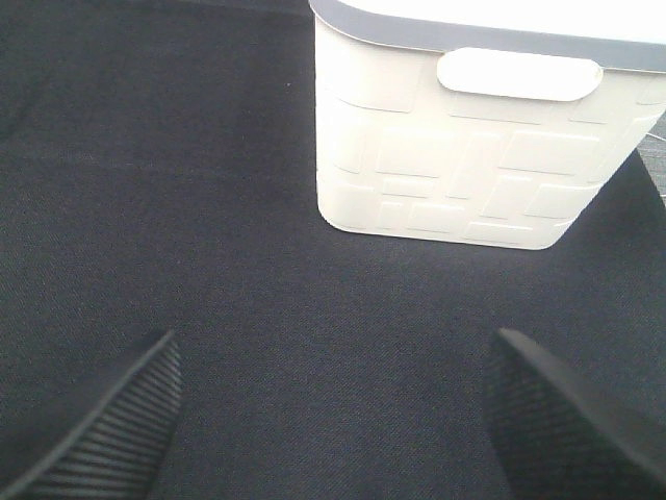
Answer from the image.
Operator: 590 mm — is the white bin at (468,156) closer than that to the camera? Write 1 for yes and 0 for no. (Use "none" if it's out of view.)
Robot: 1
Operator: Which would the camera see as farther away: the point at (471,122) or the point at (425,202)?
Robot: point at (425,202)
